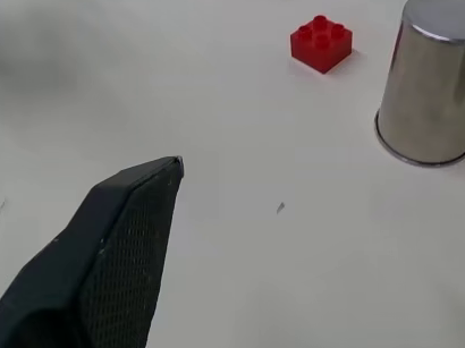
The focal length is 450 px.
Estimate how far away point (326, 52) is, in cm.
30.7
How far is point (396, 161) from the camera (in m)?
0.259
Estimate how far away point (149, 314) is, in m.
0.079
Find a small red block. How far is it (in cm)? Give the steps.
Location: (321, 43)
Opposite edges: (297, 30), (346, 57)
Size in the image = √((346 - 297)² + (57 - 30)²) = 56 px
Actual size ≈ 4.0 cm
Distance = focal length · actual size / size in the image = 450 · 4.0 / 56 = 32.1 cm
